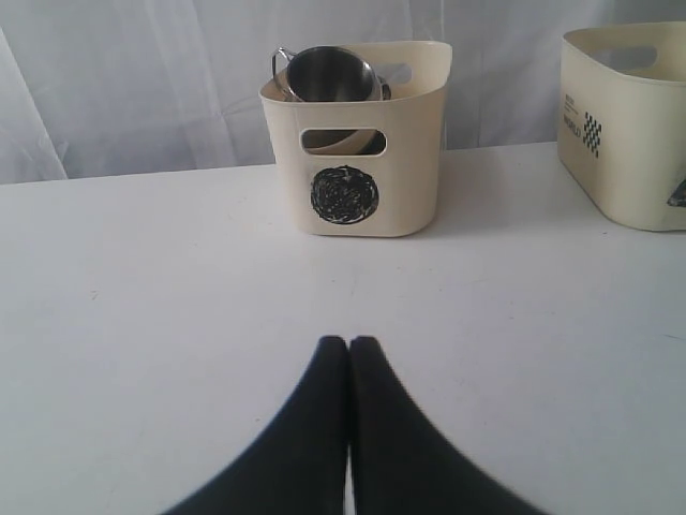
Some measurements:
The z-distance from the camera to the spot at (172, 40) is 720 mm.
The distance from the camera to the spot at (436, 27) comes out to 705 mm.
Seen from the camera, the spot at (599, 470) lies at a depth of 290 mm.
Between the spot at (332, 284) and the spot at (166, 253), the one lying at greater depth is the spot at (166, 253).
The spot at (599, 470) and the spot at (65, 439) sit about 321 mm from each other.
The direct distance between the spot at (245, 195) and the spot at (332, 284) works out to 230 mm.
